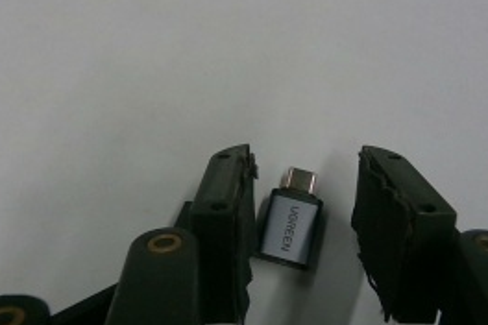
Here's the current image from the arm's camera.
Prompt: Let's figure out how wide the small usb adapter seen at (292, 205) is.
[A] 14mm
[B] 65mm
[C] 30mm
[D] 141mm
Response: [A] 14mm

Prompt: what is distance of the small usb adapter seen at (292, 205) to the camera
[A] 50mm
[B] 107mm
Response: [B] 107mm

